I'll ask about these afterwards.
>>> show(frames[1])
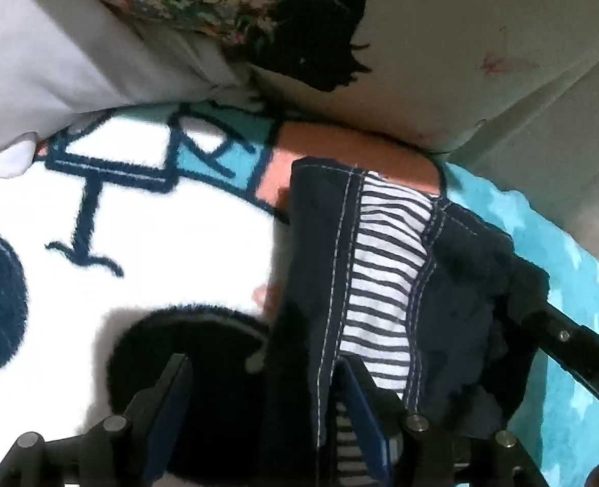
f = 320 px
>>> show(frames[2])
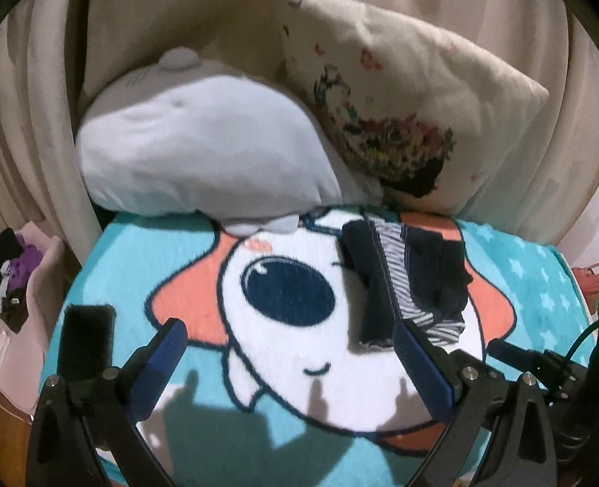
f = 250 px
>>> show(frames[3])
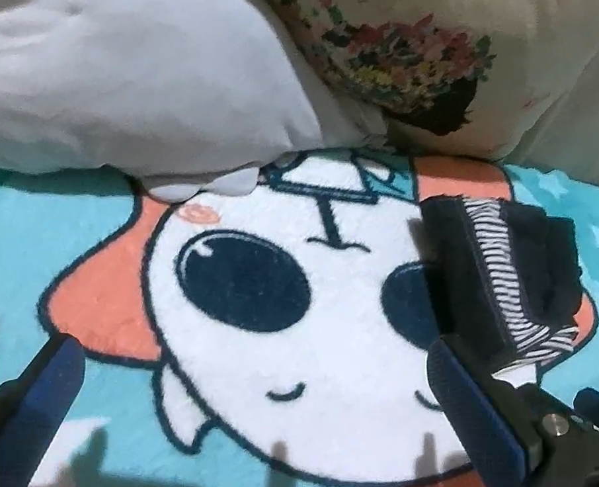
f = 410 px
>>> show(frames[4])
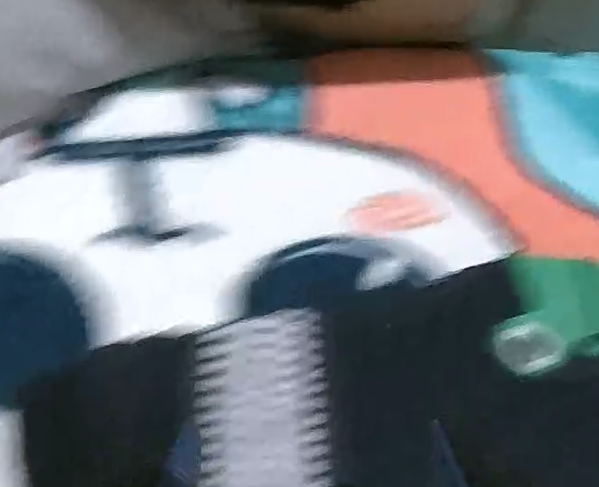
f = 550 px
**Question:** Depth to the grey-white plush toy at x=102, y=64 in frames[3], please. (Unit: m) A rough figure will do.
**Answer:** approximately 0.24 m

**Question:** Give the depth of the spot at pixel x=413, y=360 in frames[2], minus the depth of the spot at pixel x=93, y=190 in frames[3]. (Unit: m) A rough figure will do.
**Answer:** -0.24 m

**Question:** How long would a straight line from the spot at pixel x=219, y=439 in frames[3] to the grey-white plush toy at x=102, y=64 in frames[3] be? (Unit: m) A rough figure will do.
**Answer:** approximately 0.27 m

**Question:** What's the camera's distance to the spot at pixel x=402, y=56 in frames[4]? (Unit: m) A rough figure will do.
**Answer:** approximately 0.37 m

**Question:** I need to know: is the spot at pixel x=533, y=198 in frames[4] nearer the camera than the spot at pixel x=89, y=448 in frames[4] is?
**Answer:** no

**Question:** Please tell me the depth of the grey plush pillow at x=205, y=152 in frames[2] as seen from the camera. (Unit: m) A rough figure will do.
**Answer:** approximately 0.23 m

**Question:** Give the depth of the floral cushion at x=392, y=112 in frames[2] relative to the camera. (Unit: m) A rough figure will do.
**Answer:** approximately 0.24 m

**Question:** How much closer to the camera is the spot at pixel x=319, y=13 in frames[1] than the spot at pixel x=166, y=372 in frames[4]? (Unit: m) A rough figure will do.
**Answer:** 0.11 m

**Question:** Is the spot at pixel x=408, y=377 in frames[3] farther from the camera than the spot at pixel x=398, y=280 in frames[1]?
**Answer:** yes

